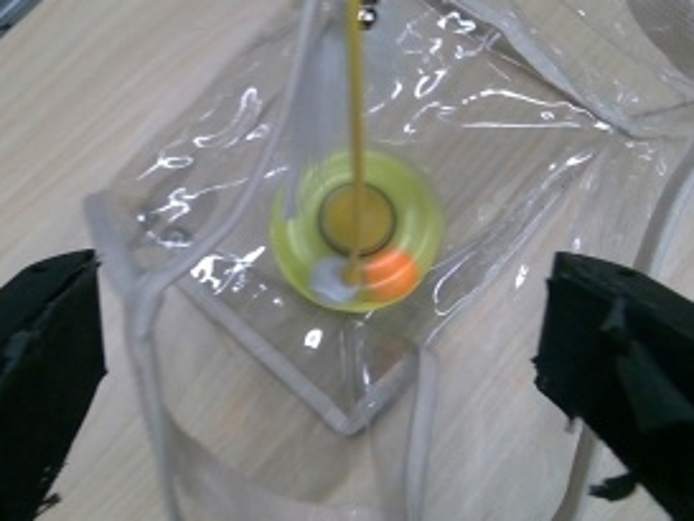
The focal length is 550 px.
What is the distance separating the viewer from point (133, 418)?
30.5 centimetres

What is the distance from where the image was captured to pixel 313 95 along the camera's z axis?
1.134ft

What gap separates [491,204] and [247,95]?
0.16 meters

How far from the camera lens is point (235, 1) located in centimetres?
35.7

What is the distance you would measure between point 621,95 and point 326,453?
0.906 feet

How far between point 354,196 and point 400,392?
11.3cm

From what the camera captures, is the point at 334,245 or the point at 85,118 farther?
the point at 85,118

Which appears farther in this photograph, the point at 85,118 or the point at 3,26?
the point at 3,26

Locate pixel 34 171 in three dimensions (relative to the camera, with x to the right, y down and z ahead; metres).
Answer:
(-0.200, -0.057, 0.328)

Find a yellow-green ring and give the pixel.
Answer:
(357, 235)

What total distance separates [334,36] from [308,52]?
1.9 cm

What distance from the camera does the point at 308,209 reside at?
0.28m

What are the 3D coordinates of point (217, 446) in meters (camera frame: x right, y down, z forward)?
(-0.074, 0.105, 0.305)

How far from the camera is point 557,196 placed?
0.34m

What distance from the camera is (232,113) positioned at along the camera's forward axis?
1.119ft

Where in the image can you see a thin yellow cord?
[354,62]

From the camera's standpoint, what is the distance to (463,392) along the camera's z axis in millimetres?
320

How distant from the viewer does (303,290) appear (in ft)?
0.93

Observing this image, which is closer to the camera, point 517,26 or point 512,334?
point 512,334

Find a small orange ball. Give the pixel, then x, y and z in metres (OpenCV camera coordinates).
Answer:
(390, 275), at (0.020, 0.007, 0.277)
